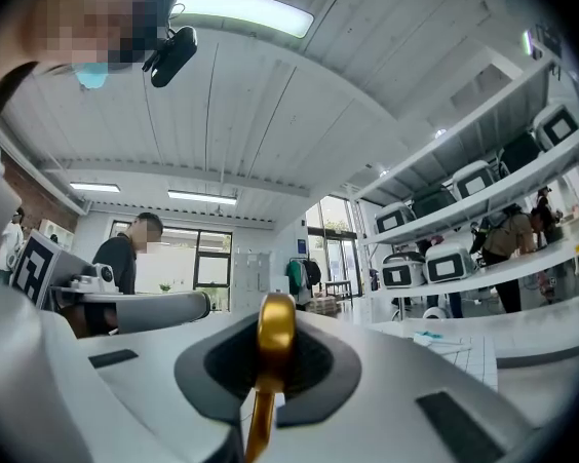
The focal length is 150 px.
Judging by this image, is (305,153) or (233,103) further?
(305,153)

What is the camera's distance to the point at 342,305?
11.962 feet

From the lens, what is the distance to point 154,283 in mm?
2715

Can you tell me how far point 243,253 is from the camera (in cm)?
339.7

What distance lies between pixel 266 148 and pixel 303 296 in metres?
3.173

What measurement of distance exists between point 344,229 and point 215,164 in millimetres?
4780

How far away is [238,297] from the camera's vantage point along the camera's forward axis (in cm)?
305.0

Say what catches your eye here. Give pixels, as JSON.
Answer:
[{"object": "gold hook", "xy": [275, 341]}]

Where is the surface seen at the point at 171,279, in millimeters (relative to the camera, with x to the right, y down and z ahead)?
(-2694, 1142, 2939)

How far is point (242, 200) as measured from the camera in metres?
3.096

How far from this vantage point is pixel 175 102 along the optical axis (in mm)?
1050

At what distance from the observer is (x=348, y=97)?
127.5cm

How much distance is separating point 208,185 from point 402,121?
2.987m

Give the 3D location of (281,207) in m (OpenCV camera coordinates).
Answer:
(-0.176, -0.550, 3.573)

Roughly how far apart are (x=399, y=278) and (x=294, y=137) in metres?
1.862

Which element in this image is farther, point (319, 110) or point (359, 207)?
point (359, 207)

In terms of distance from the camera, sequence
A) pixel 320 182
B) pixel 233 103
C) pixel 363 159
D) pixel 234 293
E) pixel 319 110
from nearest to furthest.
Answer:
pixel 233 103 → pixel 319 110 → pixel 363 159 → pixel 320 182 → pixel 234 293

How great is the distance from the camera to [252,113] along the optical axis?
1397 millimetres
